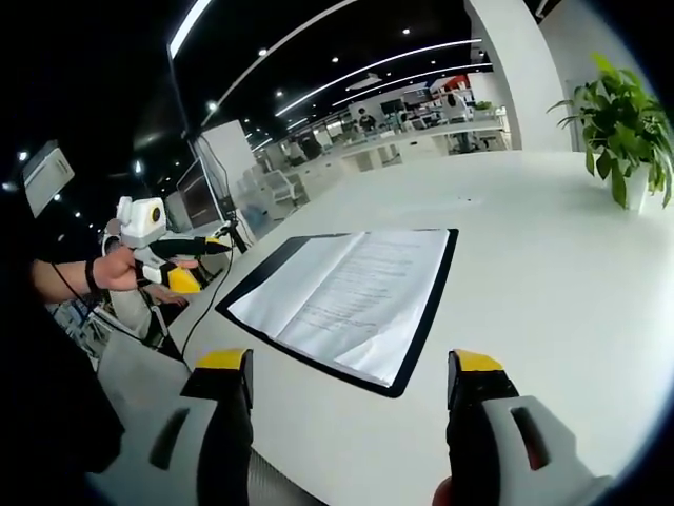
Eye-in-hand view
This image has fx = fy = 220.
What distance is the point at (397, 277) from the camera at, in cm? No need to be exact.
roughly 33 centimeters
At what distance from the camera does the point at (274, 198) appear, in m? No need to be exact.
roughly 3.51 meters
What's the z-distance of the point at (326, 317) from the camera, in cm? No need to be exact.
roughly 30 centimeters
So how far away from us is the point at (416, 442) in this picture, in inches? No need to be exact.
roughly 5 inches
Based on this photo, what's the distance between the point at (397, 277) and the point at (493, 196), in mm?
roughly 350 millimeters
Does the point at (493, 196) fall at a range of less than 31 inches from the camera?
yep
